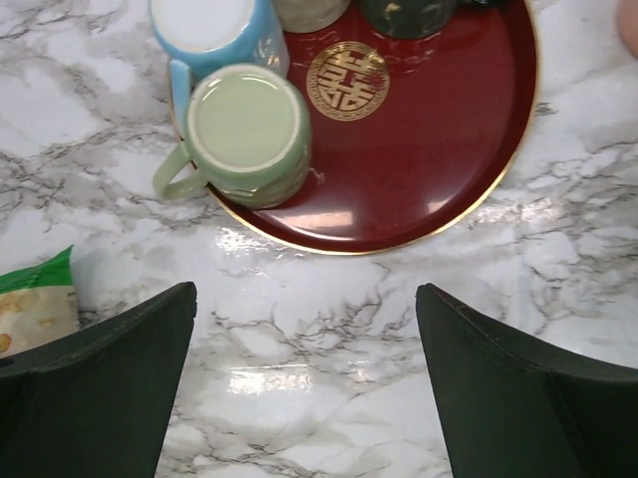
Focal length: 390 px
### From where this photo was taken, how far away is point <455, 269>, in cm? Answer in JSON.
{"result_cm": 32.9}

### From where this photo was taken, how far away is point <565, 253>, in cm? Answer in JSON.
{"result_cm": 32.2}

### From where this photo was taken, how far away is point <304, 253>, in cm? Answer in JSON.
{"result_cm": 34.0}

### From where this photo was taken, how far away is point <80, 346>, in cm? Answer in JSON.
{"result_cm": 8.7}

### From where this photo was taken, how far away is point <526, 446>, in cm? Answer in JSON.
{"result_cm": 7.0}

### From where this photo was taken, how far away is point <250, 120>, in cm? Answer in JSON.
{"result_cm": 24.7}

